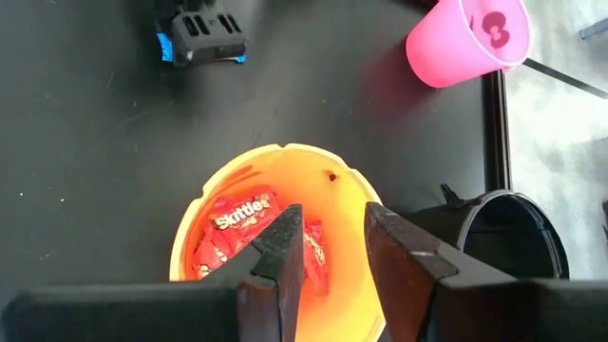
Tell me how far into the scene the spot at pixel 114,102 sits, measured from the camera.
roughly 31.4cm

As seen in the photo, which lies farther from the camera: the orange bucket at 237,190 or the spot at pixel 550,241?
the spot at pixel 550,241

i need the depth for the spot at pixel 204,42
roughly 24.4cm

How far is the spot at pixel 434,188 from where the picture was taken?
roughly 46.9cm

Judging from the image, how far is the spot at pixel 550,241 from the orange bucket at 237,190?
roughly 36.0cm

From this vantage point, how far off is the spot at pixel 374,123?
roughly 44.5cm

